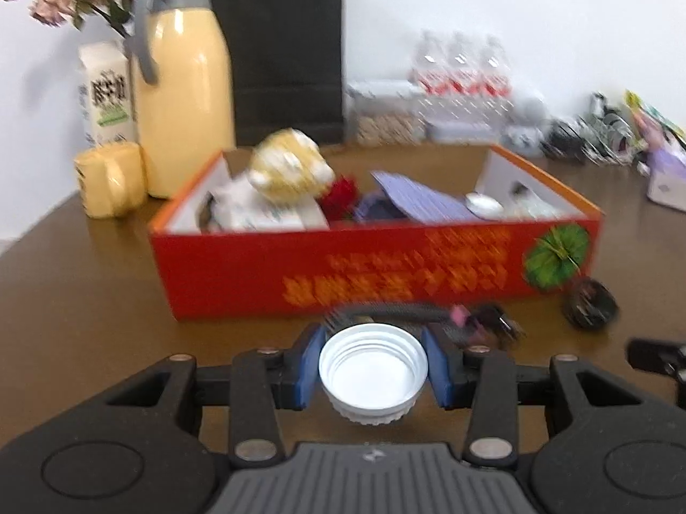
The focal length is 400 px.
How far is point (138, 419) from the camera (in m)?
0.061
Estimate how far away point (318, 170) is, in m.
0.318
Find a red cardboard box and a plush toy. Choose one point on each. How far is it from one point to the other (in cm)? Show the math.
Red cardboard box: pixel (214, 273), depth ≈ 24.7 cm
Plush toy: pixel (289, 169), depth ≈ 30.1 cm
Offset in the image plane ≈ 8.5 cm
Depth offset = 30.1 − 24.7 = 5.4 cm
Total distance = √(offset in the image plane² + depth offset²) = √(8.5² + 5.4²) = 10.1 cm
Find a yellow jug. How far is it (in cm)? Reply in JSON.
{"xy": [182, 65], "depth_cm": 42.9}
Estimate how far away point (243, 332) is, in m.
0.259
